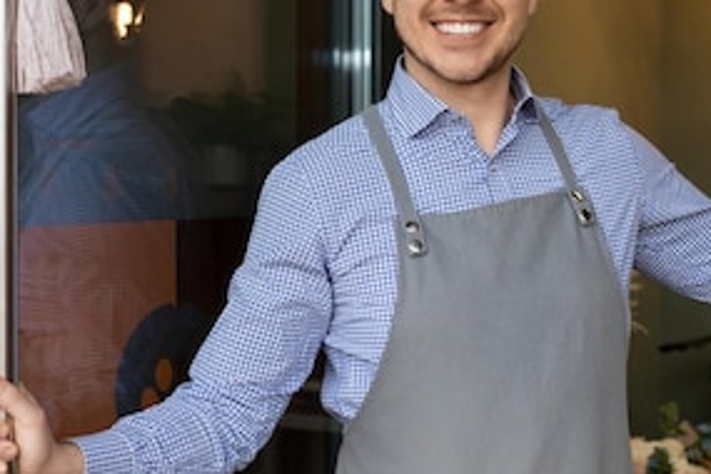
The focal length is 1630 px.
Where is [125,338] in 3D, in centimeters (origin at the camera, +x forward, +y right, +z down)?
(198, -27, 12)

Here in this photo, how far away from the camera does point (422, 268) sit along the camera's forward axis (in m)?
1.64

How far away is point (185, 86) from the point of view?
2.06 meters

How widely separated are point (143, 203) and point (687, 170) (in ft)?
11.1

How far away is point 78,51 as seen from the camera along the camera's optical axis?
51.6 inches

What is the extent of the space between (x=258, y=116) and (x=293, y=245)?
0.61 m

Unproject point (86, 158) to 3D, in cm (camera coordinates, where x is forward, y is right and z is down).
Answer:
(187, -30, -9)

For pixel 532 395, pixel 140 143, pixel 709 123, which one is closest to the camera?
pixel 532 395

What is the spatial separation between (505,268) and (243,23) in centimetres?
68

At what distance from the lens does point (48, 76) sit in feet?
4.13

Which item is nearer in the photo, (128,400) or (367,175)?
(367,175)

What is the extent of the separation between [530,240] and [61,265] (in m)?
0.53

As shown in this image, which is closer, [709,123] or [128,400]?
[128,400]

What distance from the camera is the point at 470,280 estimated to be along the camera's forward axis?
65.1 inches

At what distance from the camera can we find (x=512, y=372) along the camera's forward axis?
1.65 meters

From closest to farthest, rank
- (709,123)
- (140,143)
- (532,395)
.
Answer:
(532,395)
(140,143)
(709,123)

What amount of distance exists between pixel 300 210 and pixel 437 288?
16cm

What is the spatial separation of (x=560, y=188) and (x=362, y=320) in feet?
0.85

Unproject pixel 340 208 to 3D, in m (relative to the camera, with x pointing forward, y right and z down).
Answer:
(1.66, -0.01, -0.03)

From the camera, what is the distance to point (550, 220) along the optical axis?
1701 mm

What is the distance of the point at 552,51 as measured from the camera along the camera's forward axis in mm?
4246

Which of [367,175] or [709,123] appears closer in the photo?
[367,175]

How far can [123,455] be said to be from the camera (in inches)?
58.9
